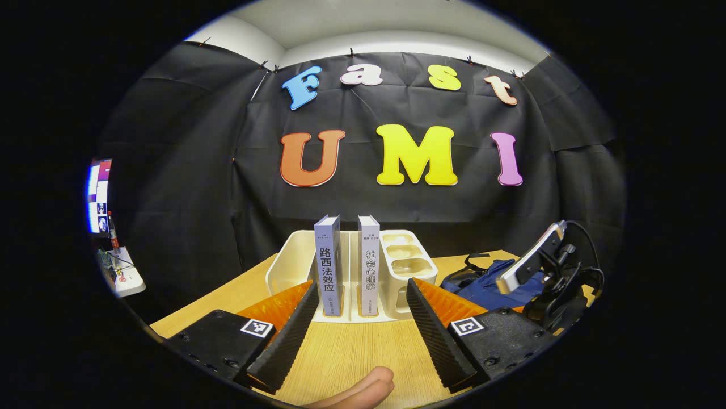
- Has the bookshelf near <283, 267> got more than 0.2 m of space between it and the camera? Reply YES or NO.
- YES.
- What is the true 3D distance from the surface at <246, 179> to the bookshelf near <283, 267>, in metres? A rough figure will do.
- Approximately 0.60 m.
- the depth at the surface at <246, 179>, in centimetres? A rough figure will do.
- Approximately 72 cm.
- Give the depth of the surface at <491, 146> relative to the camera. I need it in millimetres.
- Approximately 602 mm.
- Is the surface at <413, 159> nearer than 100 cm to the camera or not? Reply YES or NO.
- YES.
